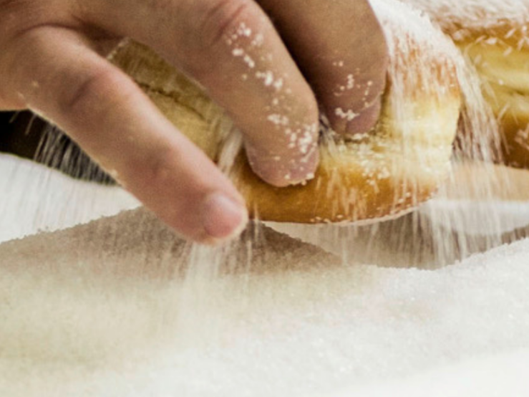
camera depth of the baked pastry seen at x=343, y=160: 0.36 m
